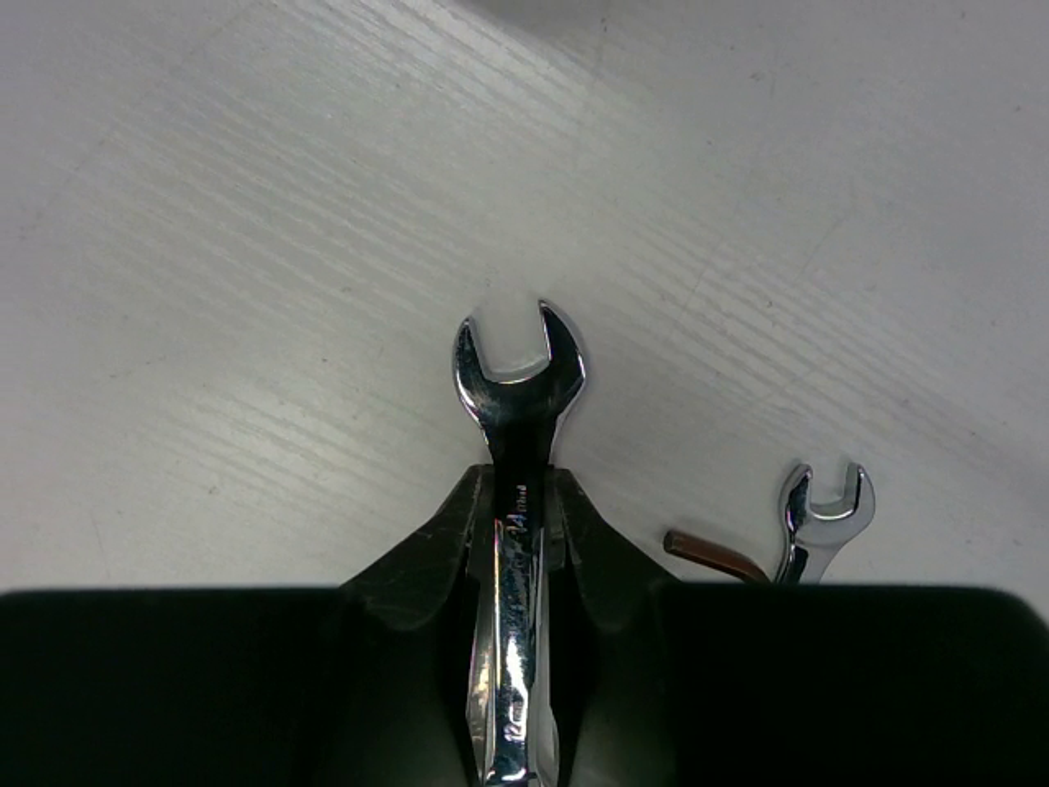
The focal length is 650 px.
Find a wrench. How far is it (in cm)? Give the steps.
Pixel: (817, 532)
Opposite edges: (782, 521), (866, 527)
Span in the image = √((866 − 782)² + (527 − 521)²) = 84 px
True span ≈ 2.0 cm
Depth = focal length × true span / span in the image = 650 × 2.0 / 84 = 15.5 cm
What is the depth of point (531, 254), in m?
0.136
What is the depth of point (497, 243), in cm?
13.6
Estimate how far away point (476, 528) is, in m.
0.104
